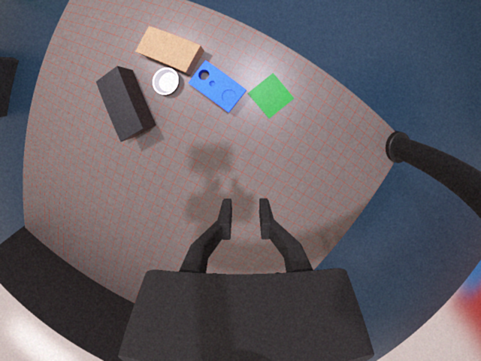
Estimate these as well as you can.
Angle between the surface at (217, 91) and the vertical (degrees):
89
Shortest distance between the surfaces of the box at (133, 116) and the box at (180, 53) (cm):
4.6
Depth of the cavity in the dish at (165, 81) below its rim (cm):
2.0
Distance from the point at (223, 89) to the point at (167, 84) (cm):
14.1
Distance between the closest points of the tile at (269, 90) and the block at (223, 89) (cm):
0.6
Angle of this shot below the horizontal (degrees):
71
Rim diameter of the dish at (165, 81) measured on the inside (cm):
5.7
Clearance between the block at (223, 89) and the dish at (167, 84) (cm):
2.5
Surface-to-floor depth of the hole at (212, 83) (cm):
0.9
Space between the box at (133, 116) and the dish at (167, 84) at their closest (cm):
4.2
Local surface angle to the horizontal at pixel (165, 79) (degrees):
1
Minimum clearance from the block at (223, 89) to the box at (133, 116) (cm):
12.1
